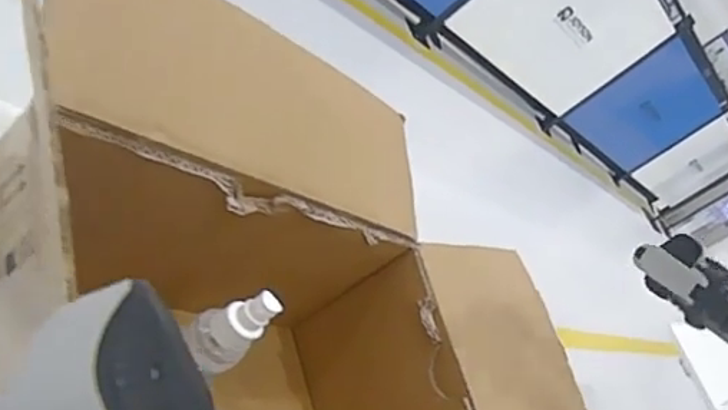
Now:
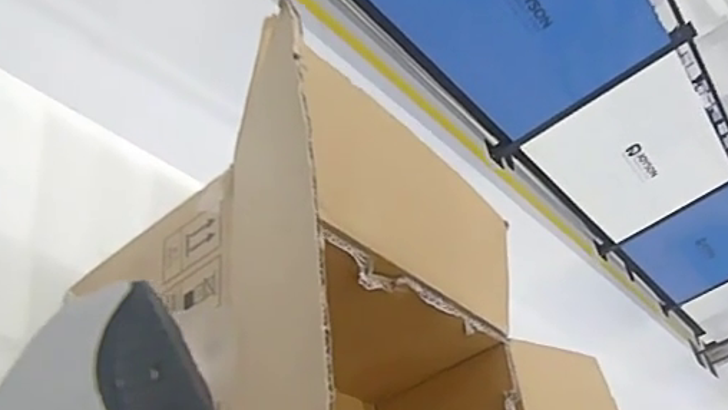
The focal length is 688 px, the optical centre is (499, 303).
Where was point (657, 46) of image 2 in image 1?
out of view
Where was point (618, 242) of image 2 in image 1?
[560, 115]
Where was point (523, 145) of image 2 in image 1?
[447, 20]
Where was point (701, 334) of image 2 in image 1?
[654, 201]
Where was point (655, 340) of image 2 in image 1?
[608, 212]
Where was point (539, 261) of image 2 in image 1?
[480, 143]
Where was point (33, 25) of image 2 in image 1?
out of view
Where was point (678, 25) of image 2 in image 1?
out of view
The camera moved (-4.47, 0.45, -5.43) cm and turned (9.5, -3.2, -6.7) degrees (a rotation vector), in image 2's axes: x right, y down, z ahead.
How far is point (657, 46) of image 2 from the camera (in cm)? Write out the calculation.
Same point in image 1: out of view, so can't triangulate
Depth by eye ≈ 312.3 cm
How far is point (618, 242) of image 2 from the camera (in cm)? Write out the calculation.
Same point in image 1: (560, 115)
Lens distortion: small
With the camera's turn undone = (560, 115) rotated by (-9.5, 3.2, 6.7) degrees = (611, 243)
Disparity in x = 611 - 618 = -7 px, too small to triangulate
Depth by eye ≈ 442.2 cm
